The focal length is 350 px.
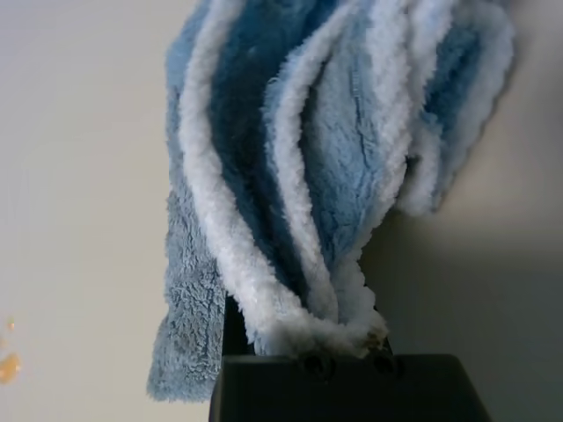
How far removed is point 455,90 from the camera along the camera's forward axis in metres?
0.123

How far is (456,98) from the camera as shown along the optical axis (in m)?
0.123

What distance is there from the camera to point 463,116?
0.406 feet
